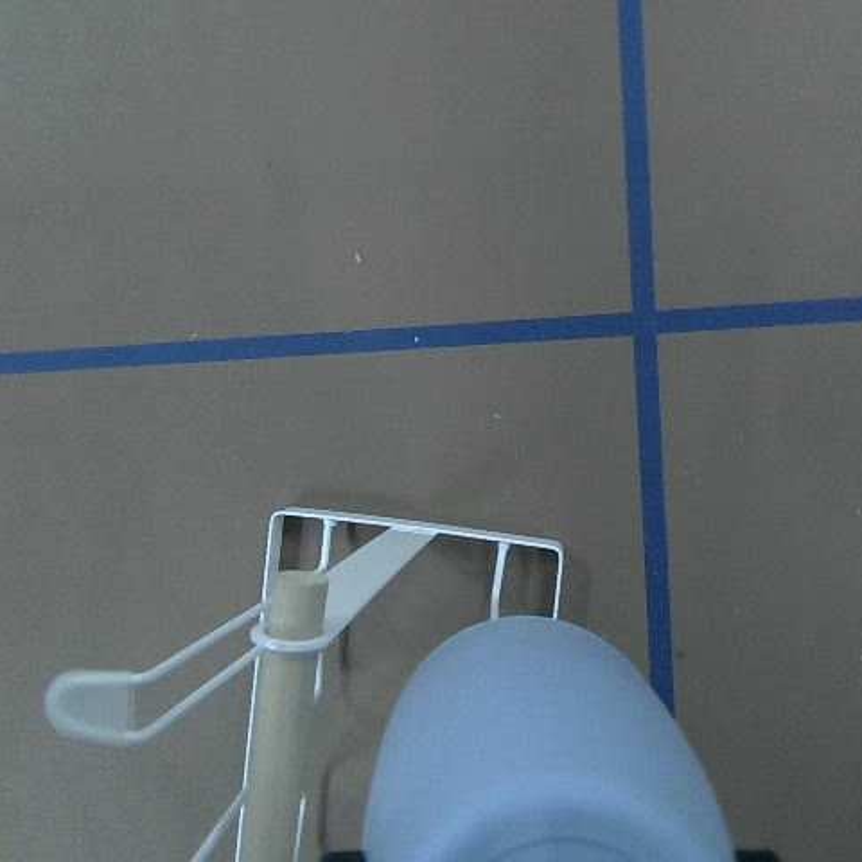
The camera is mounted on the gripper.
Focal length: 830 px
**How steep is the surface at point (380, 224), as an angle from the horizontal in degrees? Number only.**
0

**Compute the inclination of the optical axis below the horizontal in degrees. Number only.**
78

